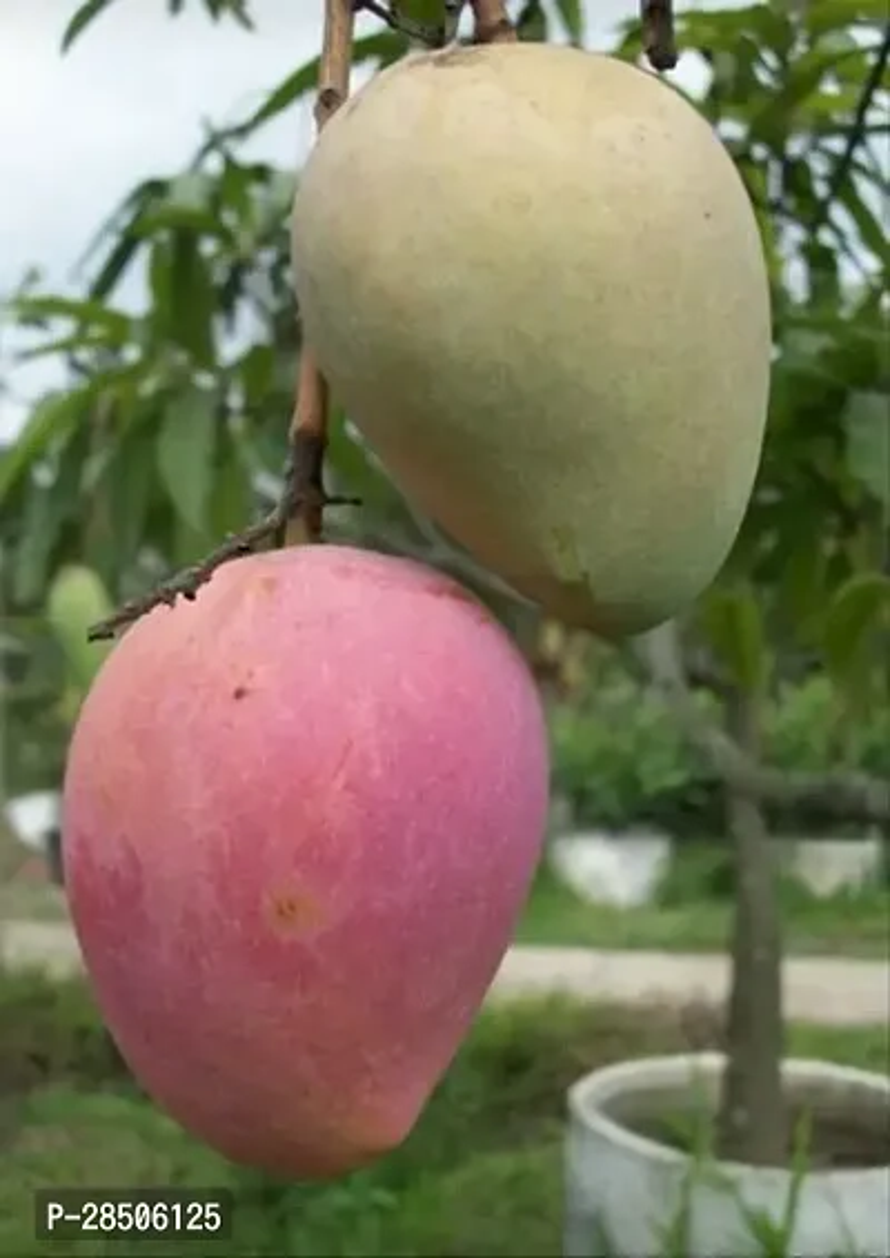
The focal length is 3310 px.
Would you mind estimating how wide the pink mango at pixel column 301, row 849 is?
Approx. 9.1 cm
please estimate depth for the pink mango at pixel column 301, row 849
Approx. 63.2 cm
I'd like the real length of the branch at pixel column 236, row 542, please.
Approx. 5.7 cm
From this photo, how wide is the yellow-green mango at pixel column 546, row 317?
Approx. 8.7 cm
